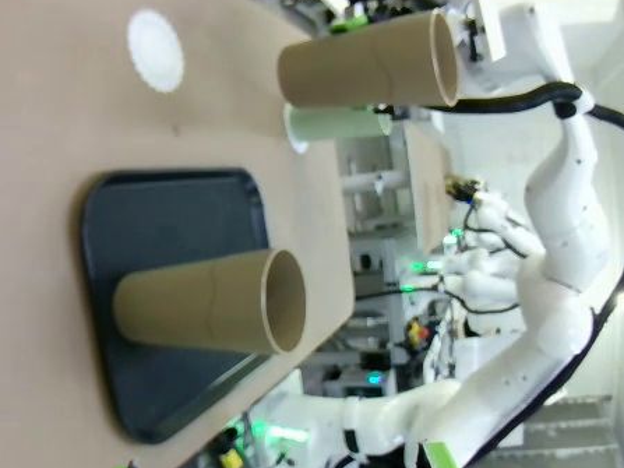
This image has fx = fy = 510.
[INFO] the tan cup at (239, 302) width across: 7.0 centimetres
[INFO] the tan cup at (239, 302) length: 16.8 centimetres
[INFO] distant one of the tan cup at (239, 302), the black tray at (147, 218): The black tray
